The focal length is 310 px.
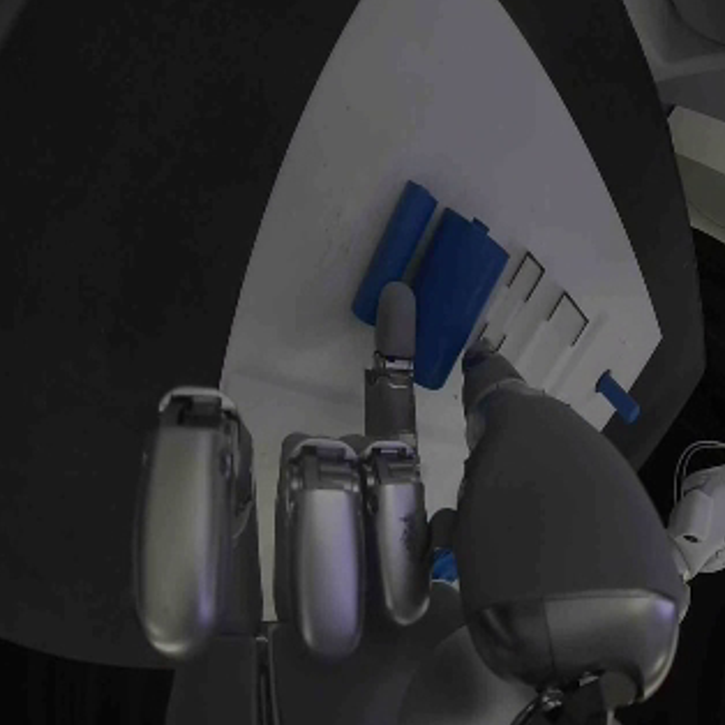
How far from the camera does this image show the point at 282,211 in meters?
0.12

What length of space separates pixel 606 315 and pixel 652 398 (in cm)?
26.9

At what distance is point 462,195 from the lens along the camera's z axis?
13.6cm

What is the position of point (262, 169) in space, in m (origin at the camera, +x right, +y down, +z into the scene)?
(-0.041, -0.060, 0.112)

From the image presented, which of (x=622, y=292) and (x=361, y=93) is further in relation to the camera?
(x=622, y=292)

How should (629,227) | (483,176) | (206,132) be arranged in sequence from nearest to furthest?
(206,132) → (483,176) → (629,227)

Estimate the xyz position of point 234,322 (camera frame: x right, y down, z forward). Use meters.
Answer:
(-0.057, -0.015, 0.133)

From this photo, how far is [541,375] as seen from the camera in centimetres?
18.4

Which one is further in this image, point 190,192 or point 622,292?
point 622,292

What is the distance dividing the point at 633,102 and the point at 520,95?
113 millimetres

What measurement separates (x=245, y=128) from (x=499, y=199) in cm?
11.9

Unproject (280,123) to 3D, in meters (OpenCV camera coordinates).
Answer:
(-0.034, -0.073, 0.107)

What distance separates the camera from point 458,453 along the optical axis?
0.21 meters

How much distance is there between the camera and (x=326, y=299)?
0.14 meters

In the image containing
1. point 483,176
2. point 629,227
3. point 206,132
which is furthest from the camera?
point 629,227

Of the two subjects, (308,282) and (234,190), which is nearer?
(234,190)

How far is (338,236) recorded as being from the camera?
131mm

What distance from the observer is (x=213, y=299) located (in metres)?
0.13

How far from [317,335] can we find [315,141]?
0.07 meters

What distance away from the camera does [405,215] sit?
4.91 inches

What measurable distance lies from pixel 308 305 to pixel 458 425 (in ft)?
0.42

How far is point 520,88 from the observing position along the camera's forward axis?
120 millimetres

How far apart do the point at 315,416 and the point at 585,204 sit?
0.20m
